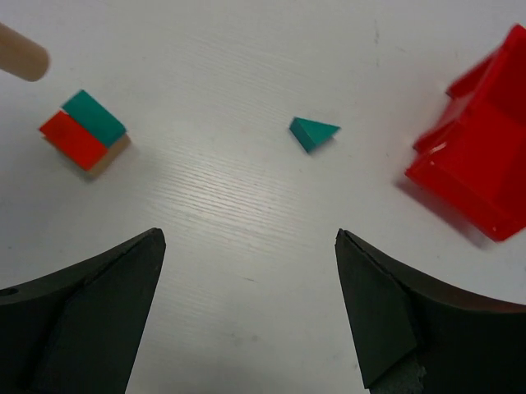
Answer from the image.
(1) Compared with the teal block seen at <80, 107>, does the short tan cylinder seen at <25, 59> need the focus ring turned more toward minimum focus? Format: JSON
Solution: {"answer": "yes"}
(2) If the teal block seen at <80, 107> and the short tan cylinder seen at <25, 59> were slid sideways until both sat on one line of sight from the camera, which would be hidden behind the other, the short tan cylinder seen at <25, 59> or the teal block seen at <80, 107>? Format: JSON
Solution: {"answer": "the teal block"}
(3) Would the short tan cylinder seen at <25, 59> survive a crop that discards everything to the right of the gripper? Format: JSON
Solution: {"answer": "yes"}
